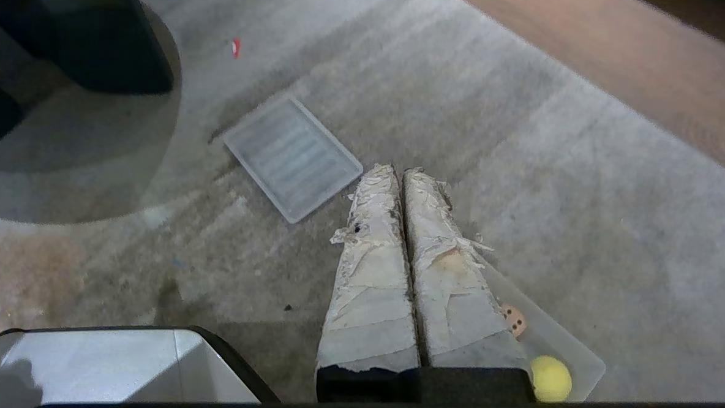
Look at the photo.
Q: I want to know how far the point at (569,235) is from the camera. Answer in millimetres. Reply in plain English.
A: The distance between the lens and the point at (569,235) is 710 millimetres.
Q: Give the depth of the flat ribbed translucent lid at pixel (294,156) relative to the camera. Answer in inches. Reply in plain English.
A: In camera coordinates, the flat ribbed translucent lid at pixel (294,156) has a depth of 32.2 inches.
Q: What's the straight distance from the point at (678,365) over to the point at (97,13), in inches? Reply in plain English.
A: The point at (678,365) and the point at (97,13) are 45.6 inches apart.
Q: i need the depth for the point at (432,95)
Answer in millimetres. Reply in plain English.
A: From where the picture was taken, the point at (432,95) is about 868 millimetres away.
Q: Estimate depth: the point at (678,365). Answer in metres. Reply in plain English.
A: Measured from the camera, the point at (678,365) is 0.609 metres away.
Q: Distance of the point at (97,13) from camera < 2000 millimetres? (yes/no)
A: yes
